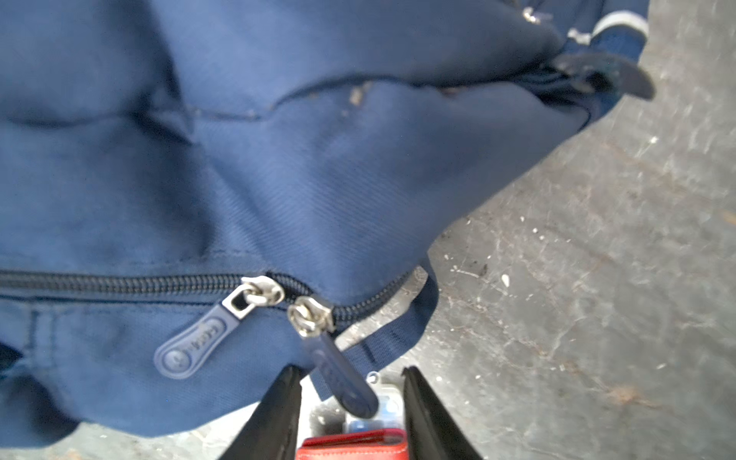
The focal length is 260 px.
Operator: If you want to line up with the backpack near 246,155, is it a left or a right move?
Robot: left
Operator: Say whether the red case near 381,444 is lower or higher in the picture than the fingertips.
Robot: lower
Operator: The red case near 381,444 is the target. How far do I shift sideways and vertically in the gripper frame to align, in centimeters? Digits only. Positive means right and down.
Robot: [1.5, 10.5]
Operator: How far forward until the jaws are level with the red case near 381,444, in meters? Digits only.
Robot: 0.030
